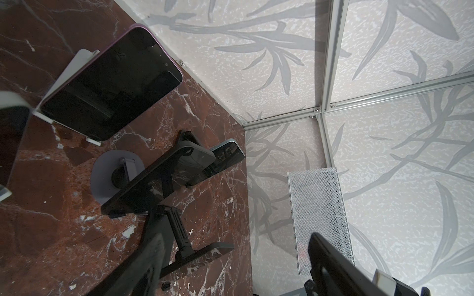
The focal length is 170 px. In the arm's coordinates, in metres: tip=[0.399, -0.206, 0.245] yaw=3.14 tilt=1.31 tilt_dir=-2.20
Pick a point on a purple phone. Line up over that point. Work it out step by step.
Purple phone: at (132, 74)
Where the gripper would land: (35, 239)
Error right in the picture ~ -0.018 m (measured parallel to the ground, though from here the point appears right of the landing spot)
Error up in the picture ~ 0.156 m
Picture right, in the arm's axes = (cos(yaw), sin(yaw)) = (cos(3.14), sin(3.14)) = (-1.000, 0.002)
Picture up, in the arm's axes = (-sin(yaw), cos(yaw)) = (-0.002, -1.000)
Move = error right * picture right + error up * picture up = -0.018 * (-1.000, 0.002) + 0.156 * (-0.002, -1.000) = (0.018, -0.156) m
New position = tip + move = (0.399, -0.206) + (0.018, -0.156) = (0.417, -0.362) m
Length of the move = sqrt(0.018**2 + (-0.156)**2) = 0.157 m
Lined up to begin with (within 0.02 m)? 0.157 >= 0.02, so no
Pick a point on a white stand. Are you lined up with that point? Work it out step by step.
White stand: at (84, 56)
Where the gripper would land: (35, 239)
Error right in the picture ~ -0.033 m (measured parallel to the ground, though from here the point appears right of the landing spot)
Error up in the picture ~ 0.219 m
Picture right, in the arm's axes = (cos(yaw), sin(yaw)) = (cos(3.14), sin(3.14)) = (-1.000, 0.002)
Picture up, in the arm's axes = (-sin(yaw), cos(yaw)) = (-0.002, -1.000)
Move = error right * picture right + error up * picture up = -0.033 * (-1.000, 0.002) + 0.219 * (-0.002, -1.000) = (0.033, -0.219) m
New position = tip + move = (0.399, -0.206) + (0.033, -0.219) = (0.432, -0.425) m
Length of the move = sqrt(0.033**2 + (-0.219)**2) = 0.221 m
Lined up (within 0.02 m)? 0.221 >= 0.02, so no
